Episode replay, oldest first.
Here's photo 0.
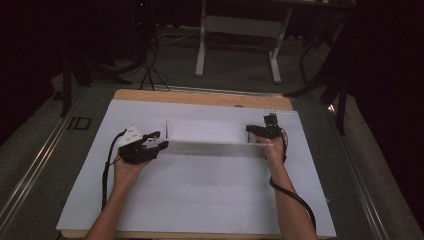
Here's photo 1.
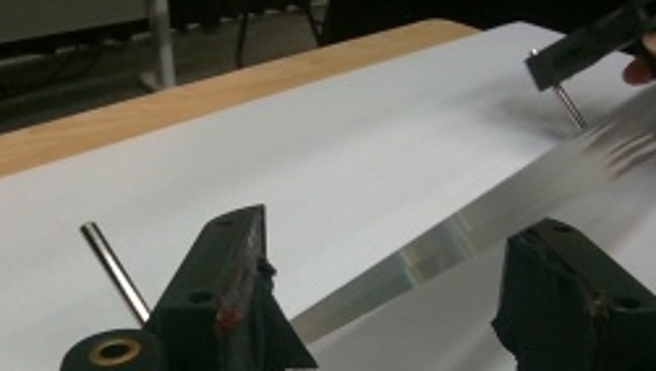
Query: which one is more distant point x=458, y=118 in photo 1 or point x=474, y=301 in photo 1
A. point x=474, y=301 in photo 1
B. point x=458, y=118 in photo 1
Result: B
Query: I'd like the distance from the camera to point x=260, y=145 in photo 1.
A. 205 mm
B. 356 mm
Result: B
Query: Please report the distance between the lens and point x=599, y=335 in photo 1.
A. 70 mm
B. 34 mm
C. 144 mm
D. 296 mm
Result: A
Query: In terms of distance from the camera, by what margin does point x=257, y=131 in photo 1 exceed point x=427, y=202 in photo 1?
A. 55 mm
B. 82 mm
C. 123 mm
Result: A
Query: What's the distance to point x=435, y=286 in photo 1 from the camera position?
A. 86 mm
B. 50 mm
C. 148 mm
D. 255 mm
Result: D
